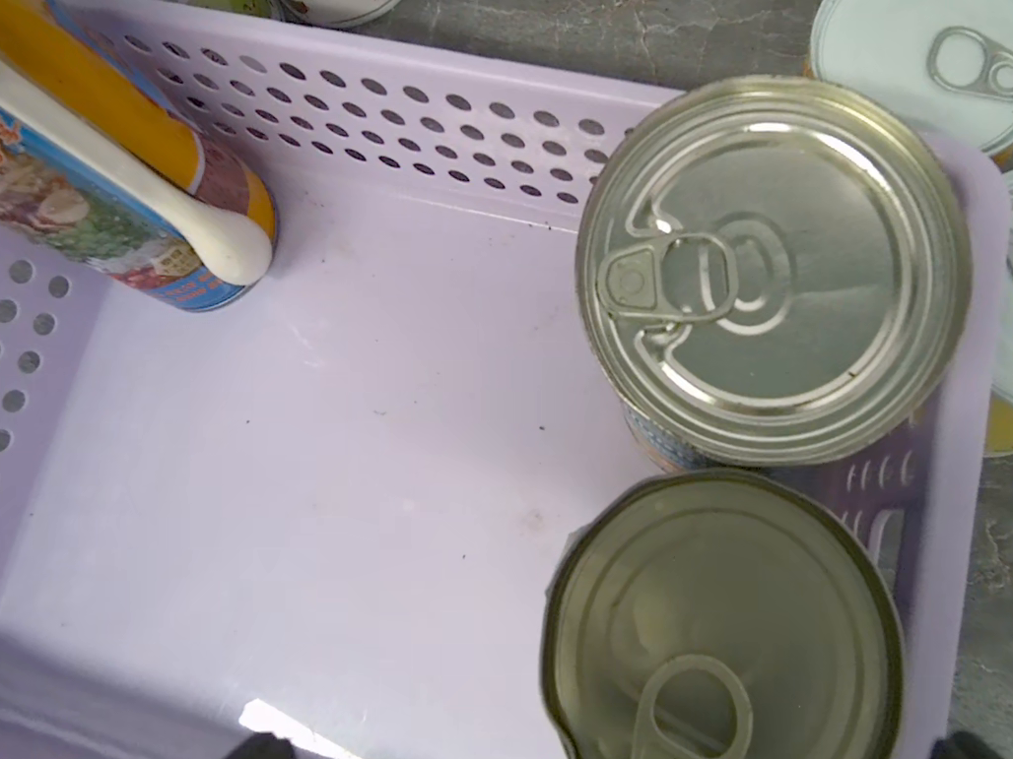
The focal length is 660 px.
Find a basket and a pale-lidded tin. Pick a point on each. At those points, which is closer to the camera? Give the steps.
Basket: at (196, 532), depth ≈ 26.1 cm
Pale-lidded tin: at (774, 232), depth ≈ 14.7 cm
Depths: 14.7 < 26.1
Closer to the camera: pale-lidded tin
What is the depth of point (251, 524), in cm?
26.0
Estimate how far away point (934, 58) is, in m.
0.21
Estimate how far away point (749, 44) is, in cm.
28.0
